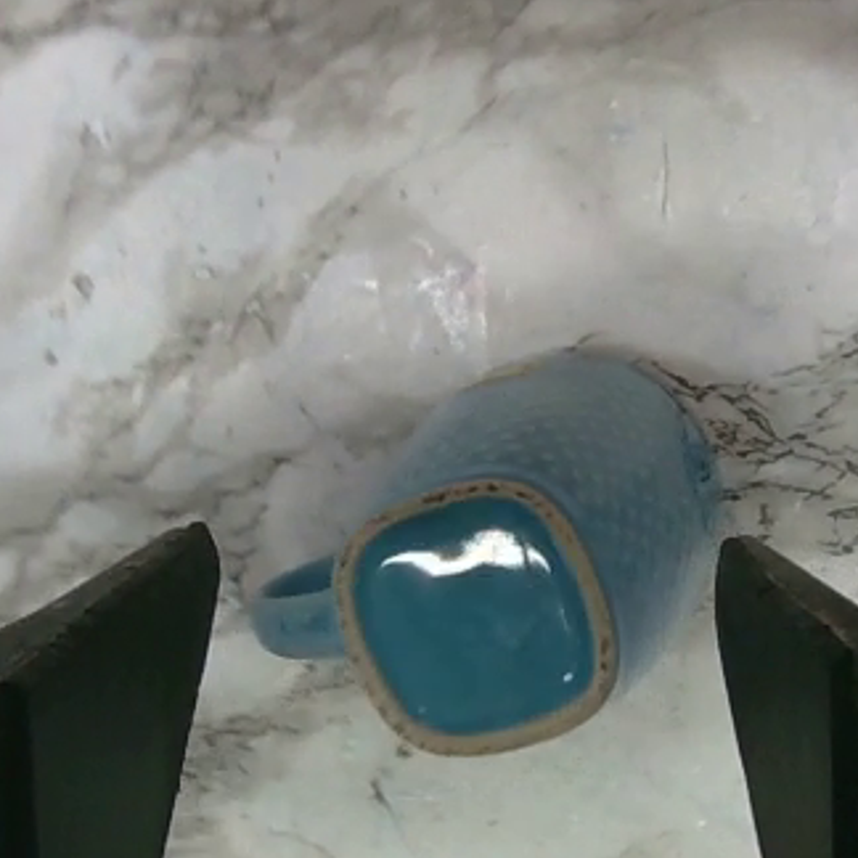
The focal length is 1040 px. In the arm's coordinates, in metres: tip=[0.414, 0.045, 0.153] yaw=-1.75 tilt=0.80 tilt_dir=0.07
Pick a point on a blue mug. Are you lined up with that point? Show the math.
Blue mug: at (525, 565)
Spot straight below the gripper: (512, 521)
Gap right in the picture ≈ 0.002 m
Gap up in the picture ≈ -0.008 m
Picture right, in the arm's axes = (cos(yaw), sin(yaw)) = (cos(-1.75), sin(-1.75)) = (-0.178, -0.984)
Picture up, in the arm's axes = (-sin(yaw), cos(yaw)) = (0.984, -0.178)
Move = gap right × picture right + gap up × picture up = 0.002 × (-0.178, -0.984) + (-0.008) × (0.984, -0.178) = (-0.008, -0.001) m
Target = tip + move = (0.414, 0.045) + (-0.008, -0.001) = (0.406, 0.044) m
Distance to move = √((-0.008)² + (-0.001)²) = 0.008 m
Lined up (within 0.02 m)? 0.008 < 0.02, so yes
